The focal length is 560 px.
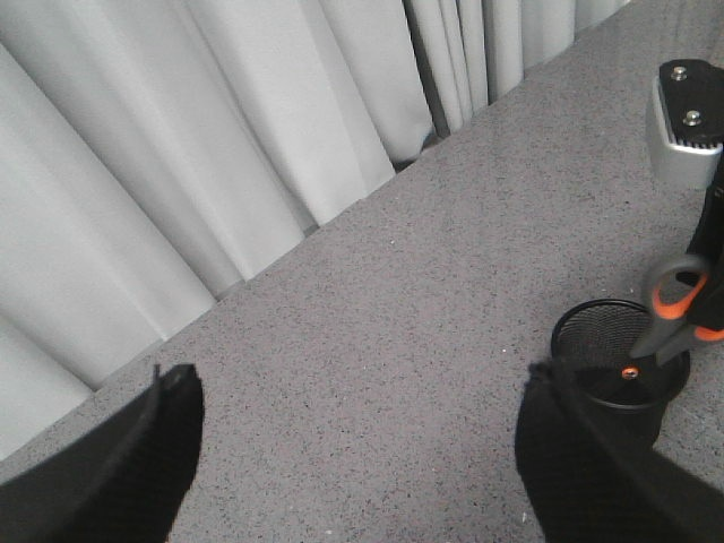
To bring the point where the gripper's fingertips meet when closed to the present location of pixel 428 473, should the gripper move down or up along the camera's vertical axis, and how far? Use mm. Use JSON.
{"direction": "down", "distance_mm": 152}

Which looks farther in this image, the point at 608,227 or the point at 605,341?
the point at 608,227

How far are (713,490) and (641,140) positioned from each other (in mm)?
679

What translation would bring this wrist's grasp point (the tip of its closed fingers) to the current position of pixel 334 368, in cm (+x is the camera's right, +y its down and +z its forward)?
(-2.8, 8.5, 43.4)

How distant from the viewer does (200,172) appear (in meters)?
0.547

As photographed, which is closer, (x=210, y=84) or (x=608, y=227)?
(x=210, y=84)

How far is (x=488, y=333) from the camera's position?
540 millimetres

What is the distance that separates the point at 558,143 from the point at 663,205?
0.507ft

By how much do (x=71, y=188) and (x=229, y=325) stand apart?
0.222 m

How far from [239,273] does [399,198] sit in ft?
0.711

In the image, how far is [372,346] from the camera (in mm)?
558

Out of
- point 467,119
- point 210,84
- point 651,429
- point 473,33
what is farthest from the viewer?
point 467,119

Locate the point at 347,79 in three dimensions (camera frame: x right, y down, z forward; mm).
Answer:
(-16, -183, 607)

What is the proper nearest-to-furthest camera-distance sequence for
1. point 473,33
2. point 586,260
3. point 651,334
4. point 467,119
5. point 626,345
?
point 651,334
point 626,345
point 586,260
point 473,33
point 467,119

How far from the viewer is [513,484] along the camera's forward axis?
44.2 centimetres

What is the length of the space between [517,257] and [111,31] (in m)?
0.431

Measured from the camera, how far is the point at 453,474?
1.499ft

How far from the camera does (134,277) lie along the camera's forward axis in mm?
552

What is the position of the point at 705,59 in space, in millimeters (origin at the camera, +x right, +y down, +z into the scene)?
(453, -250, 744)

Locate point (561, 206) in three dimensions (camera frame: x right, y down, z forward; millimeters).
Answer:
(223, -47, 628)

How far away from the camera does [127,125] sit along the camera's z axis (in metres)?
0.508

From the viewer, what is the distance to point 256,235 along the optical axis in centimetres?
63.6

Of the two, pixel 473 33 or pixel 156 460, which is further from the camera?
pixel 473 33

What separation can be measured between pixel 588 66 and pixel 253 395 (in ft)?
2.086

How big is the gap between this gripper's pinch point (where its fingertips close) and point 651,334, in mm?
322

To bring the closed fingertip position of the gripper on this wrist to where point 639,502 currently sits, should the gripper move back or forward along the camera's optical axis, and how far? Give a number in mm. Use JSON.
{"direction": "back", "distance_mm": 45}

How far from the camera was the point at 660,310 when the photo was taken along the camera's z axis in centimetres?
34.9
